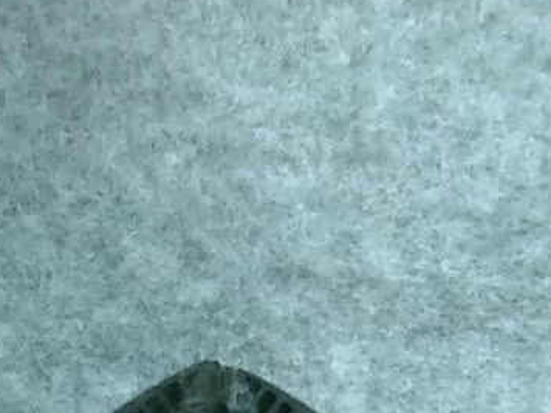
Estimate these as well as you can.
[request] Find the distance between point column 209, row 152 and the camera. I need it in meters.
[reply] 0.146 meters
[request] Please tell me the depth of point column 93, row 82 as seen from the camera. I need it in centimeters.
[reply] 15.1 centimeters
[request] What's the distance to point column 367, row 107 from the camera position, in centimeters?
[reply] 14.7 centimeters
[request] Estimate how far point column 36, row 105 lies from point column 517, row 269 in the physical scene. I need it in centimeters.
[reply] 10.5 centimeters
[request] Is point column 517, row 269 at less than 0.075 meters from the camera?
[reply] nope
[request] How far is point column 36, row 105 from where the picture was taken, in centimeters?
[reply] 15.0 centimeters
